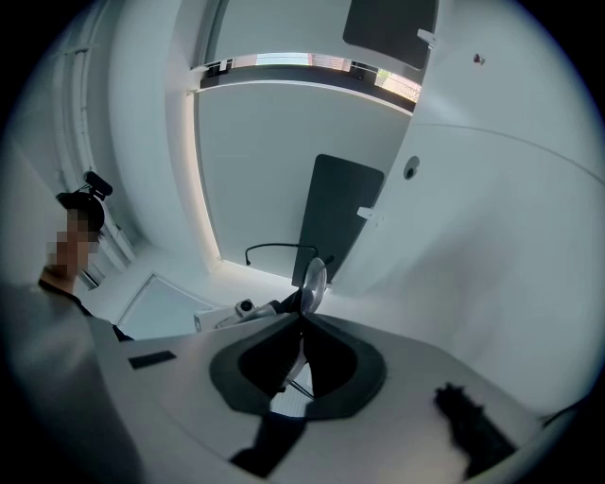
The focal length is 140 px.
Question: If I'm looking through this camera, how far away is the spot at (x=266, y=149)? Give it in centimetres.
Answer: 56.7 centimetres.

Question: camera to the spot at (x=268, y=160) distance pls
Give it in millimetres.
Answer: Its depth is about 597 millimetres.

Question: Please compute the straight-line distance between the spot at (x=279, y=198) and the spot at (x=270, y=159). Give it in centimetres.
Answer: They're about 19.6 centimetres apart.

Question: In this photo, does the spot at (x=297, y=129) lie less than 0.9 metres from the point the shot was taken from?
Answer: Yes

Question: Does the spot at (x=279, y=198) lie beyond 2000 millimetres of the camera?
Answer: No

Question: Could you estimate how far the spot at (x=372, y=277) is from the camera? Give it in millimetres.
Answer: Its depth is about 412 millimetres.

